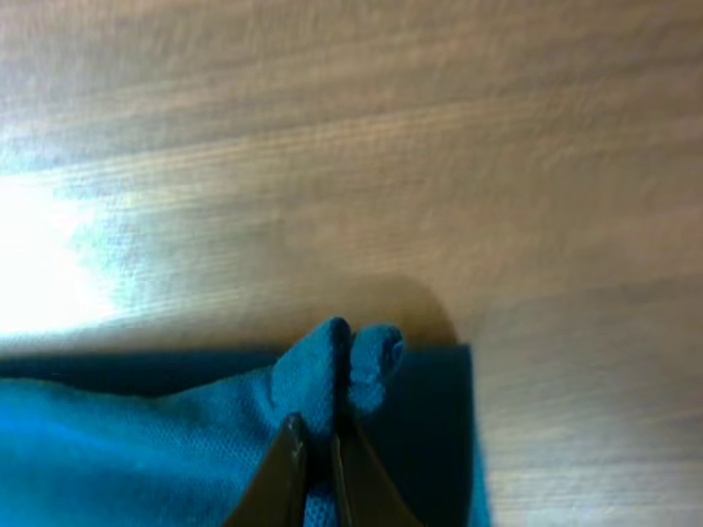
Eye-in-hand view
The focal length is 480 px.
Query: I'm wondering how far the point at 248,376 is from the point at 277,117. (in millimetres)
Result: Around 104 millimetres.
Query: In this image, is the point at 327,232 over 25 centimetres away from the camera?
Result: no
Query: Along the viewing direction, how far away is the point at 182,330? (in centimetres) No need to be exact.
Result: That's 20 centimetres.
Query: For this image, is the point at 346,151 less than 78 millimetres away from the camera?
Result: no
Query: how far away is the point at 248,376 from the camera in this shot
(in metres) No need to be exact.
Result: The point at 248,376 sits about 0.19 metres away.
